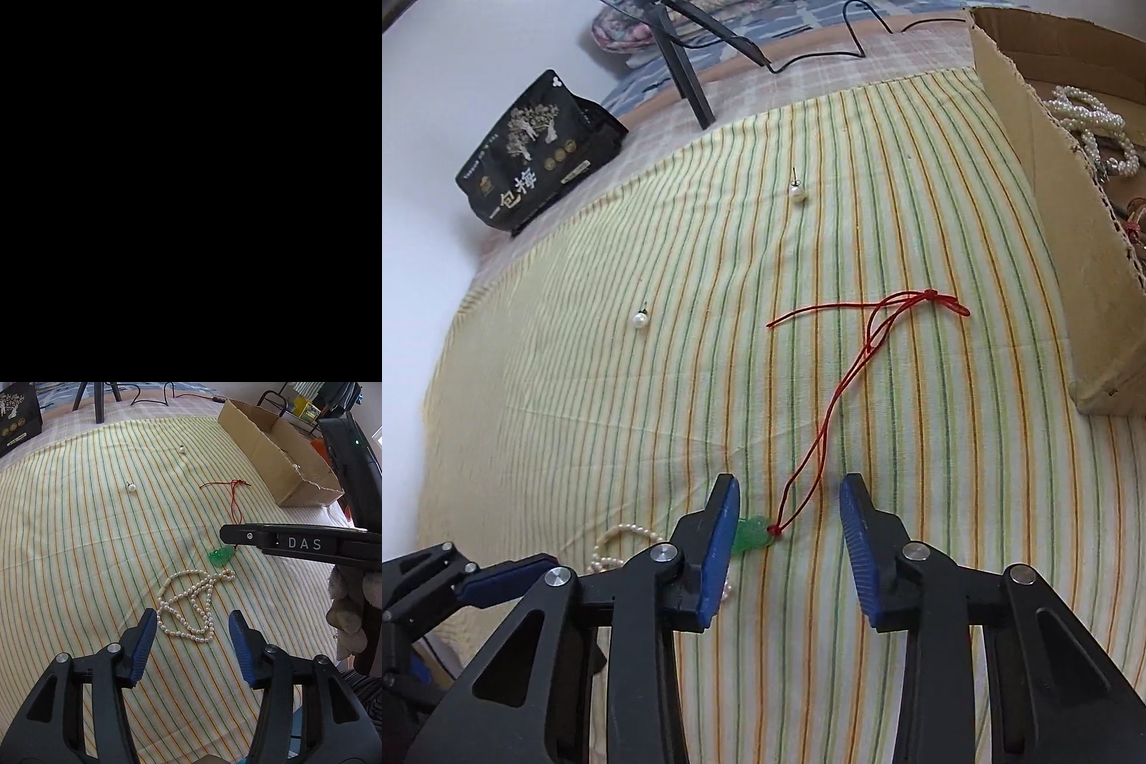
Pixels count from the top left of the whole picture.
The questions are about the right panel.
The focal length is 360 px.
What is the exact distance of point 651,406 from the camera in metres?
0.165

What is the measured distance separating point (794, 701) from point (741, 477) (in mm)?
93

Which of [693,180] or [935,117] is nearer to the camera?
[935,117]

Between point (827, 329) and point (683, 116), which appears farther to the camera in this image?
point (683, 116)

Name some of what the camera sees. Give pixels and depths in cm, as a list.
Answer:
- black snack bag [539,154]: 31.2 cm
- pendant [753,533]: 12.4 cm

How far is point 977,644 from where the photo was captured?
0.078 m

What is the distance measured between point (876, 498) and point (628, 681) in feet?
0.304

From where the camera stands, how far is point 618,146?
0.340 meters

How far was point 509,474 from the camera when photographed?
0.210 m

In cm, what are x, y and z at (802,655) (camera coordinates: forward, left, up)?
(10.1, -1.2, -9.6)

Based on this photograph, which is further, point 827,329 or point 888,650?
point 827,329

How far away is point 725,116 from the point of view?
0.837ft

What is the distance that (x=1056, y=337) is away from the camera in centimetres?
9.8

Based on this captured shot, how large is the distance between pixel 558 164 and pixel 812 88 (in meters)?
0.306

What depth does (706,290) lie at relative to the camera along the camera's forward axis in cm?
17.5

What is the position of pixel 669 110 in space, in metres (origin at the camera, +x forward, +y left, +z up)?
(0.330, 0.118, 0.321)

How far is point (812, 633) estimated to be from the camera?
0.103m

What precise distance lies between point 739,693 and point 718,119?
1.280ft
